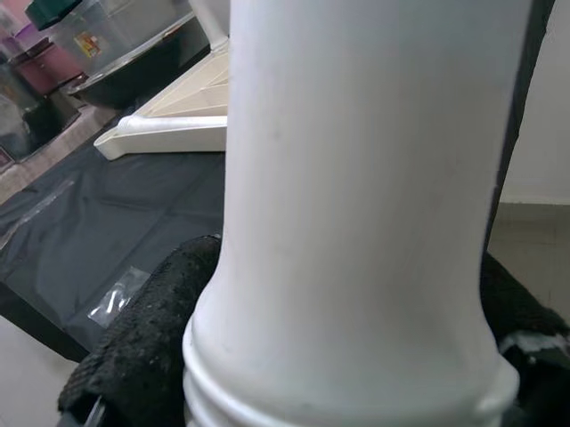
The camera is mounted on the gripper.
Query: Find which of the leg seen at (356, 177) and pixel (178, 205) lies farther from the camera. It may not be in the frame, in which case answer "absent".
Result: pixel (178, 205)
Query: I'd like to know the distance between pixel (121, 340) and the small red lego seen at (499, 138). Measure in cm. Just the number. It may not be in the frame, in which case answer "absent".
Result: absent
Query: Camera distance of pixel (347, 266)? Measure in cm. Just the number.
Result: 6.7
